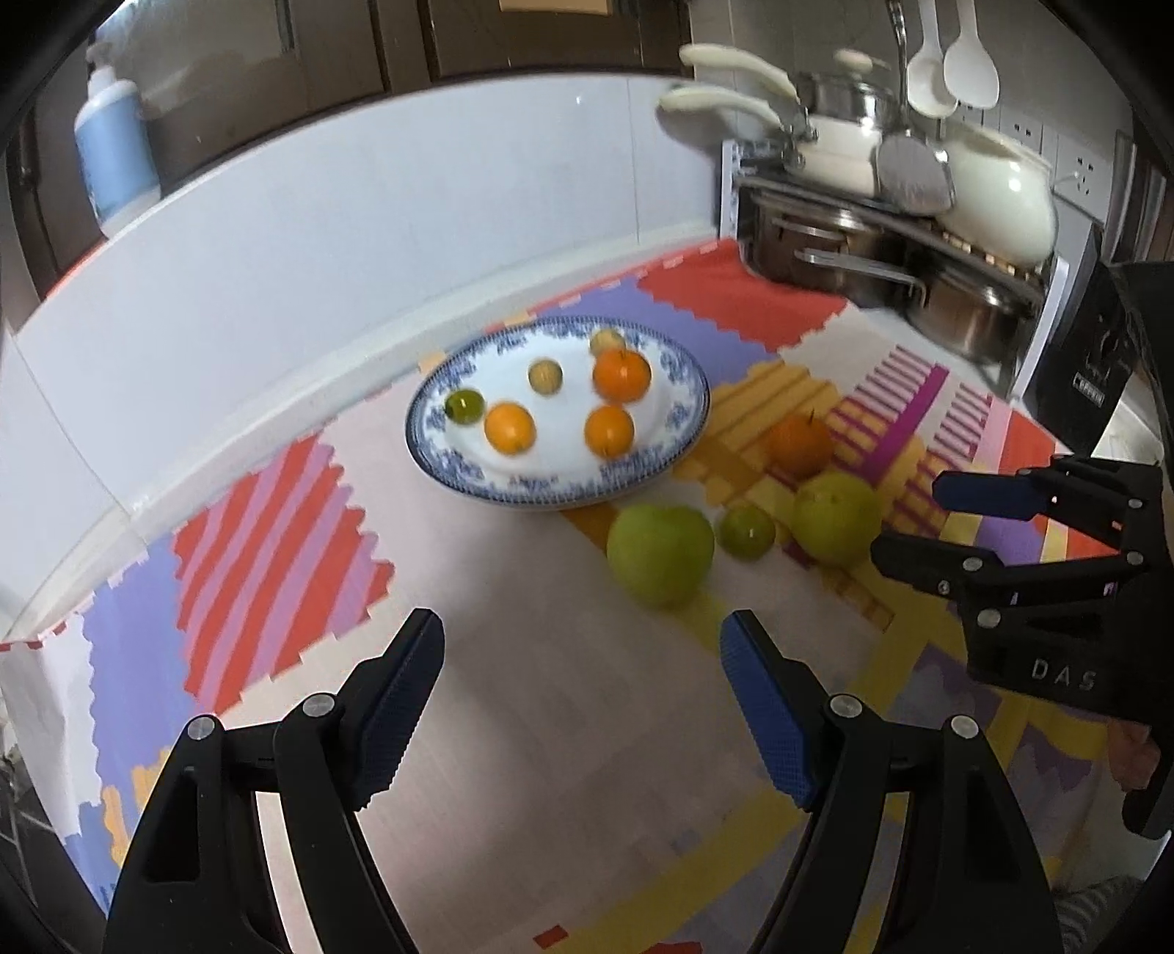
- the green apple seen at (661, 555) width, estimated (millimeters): 48
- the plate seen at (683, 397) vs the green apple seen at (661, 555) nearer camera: green apple
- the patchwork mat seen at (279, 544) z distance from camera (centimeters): 26.3
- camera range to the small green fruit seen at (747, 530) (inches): 8.5
